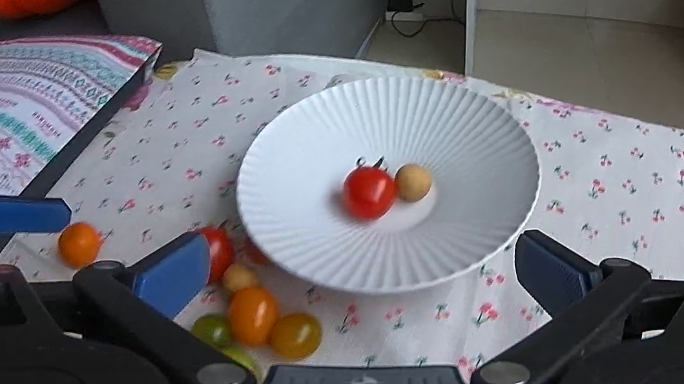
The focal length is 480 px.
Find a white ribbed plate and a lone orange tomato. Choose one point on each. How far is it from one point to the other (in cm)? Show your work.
White ribbed plate: at (301, 137), depth: about 38.6 cm
Lone orange tomato: at (79, 243), depth: about 32.2 cm
Offset across the image: about 19.1 cm
Depth offset = 38.6 - 32.2 = 6.4 cm
Straight-line distance = sqrt(offset across the image^2 + depth offset^2) = sqrt(19.1^2 + 6.4^2) = 20.1 cm
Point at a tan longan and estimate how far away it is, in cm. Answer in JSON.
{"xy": [413, 182], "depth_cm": 34.3}
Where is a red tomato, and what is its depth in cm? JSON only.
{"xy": [369, 192], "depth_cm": 33.1}
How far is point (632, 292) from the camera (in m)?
0.074
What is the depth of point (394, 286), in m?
0.257
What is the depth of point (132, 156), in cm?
44.0
